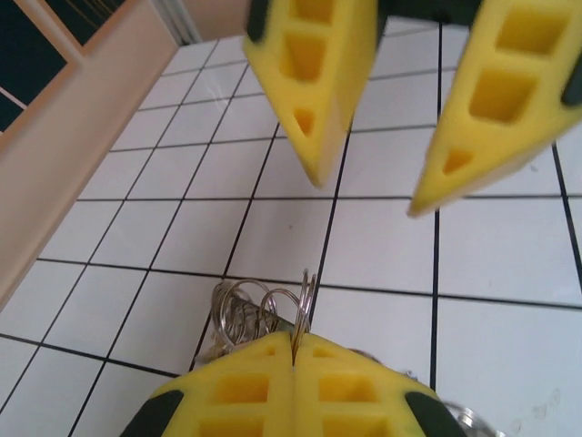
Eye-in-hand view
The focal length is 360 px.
**Question:** Length of the straight line joining point 278,395 and point 481,223 (centimeters)? Roughly is fine.
**Answer:** ~30 cm

**Question:** Of point 481,223 and point 275,208, which lies nearer to the camera?
**Answer:** point 481,223

**Question:** How far is point 285,148 beyond point 278,395 as seen from the camera (centimeters)? Roughly is fine.
**Answer:** ~38 cm

**Question:** What's the spatial distance between point 441,320 and point 275,208 (centimeters)? Roughly is fine.
**Answer:** ~20 cm

**Question:** Is point 188,227 at a shallower depth than point 441,320?
**Answer:** no

**Question:** Distance of point 335,23 from the lens (centimeters)? Roughly is fine.
**Answer:** ~8 cm

